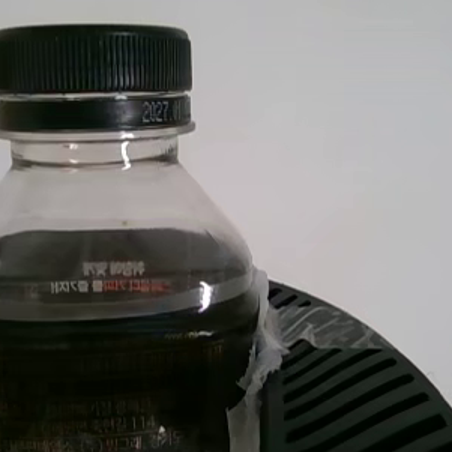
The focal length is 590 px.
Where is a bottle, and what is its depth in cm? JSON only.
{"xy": [96, 314], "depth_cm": 8.9}
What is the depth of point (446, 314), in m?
0.73
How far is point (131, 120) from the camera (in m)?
0.10
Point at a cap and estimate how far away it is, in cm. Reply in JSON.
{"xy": [56, 77], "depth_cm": 9.3}
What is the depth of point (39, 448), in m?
0.09
